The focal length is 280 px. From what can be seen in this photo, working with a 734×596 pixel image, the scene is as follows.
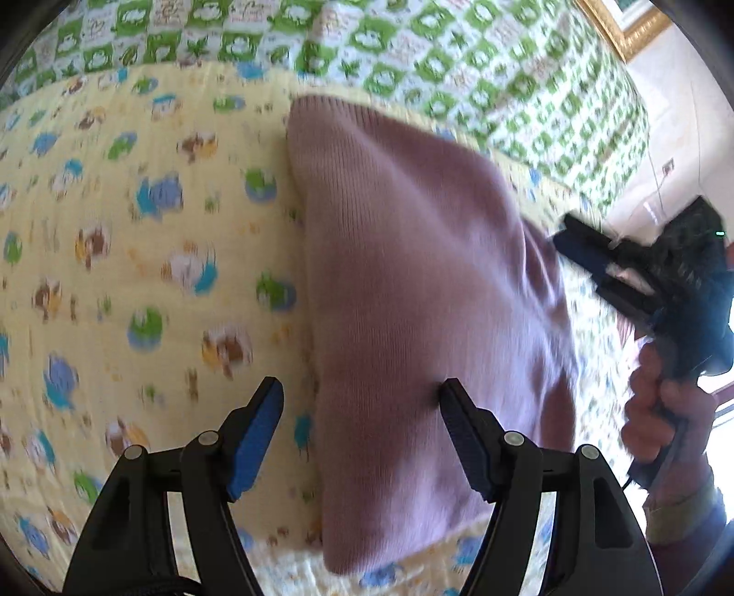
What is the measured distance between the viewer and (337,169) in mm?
146

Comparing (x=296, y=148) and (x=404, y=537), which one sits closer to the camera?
(x=404, y=537)

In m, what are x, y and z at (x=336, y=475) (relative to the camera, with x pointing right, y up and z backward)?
(-0.012, -0.082, -0.122)

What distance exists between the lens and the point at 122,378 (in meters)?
0.11

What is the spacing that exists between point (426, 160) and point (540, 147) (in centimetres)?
32.7

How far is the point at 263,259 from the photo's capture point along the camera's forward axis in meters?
0.16

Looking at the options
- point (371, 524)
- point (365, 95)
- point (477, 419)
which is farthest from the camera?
point (365, 95)

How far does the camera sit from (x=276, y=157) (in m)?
0.18

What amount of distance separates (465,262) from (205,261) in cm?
15.3

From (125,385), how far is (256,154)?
0.17 meters

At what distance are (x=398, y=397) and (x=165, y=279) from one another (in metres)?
0.14

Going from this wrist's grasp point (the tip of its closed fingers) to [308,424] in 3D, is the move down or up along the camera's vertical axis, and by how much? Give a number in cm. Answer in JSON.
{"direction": "down", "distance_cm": 3.3}

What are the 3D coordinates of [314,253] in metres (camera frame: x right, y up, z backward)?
(-0.025, 0.029, -0.146)

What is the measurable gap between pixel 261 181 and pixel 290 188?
22 millimetres

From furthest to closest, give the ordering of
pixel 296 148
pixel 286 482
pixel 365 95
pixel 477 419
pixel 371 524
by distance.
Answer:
pixel 365 95
pixel 296 148
pixel 286 482
pixel 371 524
pixel 477 419

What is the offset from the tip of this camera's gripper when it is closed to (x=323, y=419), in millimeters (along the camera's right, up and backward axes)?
(-18, -20, 0)

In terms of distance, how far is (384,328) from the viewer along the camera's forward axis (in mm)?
129

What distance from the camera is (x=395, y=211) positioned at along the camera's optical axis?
5.73 inches

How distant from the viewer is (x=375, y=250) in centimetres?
13.6

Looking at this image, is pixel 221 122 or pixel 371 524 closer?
pixel 371 524

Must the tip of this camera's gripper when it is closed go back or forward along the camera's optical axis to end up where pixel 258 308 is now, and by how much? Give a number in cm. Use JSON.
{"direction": "forward", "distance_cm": 2.6}

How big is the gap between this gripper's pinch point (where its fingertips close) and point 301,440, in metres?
0.06

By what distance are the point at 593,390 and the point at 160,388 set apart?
530mm

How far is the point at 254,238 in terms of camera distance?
6.42 inches

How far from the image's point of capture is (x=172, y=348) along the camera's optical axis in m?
0.13

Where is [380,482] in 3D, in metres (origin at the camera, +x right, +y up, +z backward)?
(0.009, -0.082, -0.115)

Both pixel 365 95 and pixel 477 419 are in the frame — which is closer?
pixel 477 419
